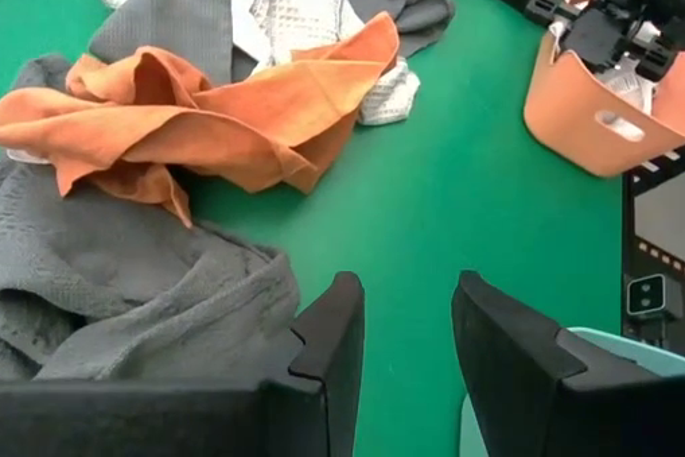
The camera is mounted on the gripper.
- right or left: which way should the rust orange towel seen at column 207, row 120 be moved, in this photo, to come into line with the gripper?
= right
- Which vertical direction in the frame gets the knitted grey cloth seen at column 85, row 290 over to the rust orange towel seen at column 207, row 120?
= up
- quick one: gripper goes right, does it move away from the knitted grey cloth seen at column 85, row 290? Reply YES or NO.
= YES
